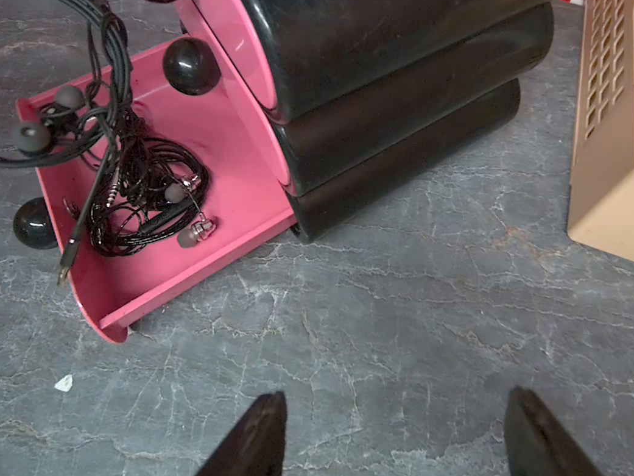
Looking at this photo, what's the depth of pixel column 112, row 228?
0.301 meters.
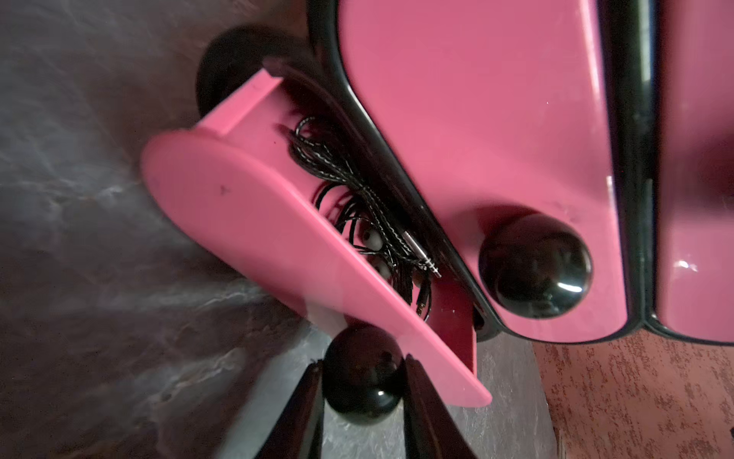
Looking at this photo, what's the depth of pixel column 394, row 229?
0.130 meters.
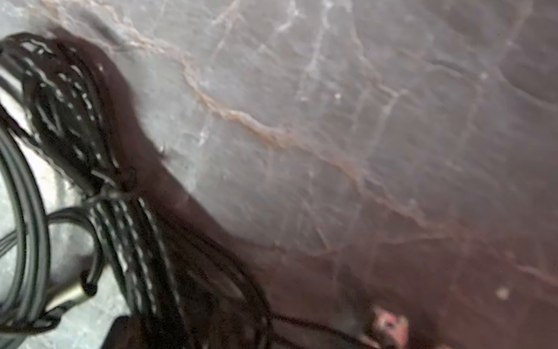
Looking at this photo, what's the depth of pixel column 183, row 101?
0.101 meters.
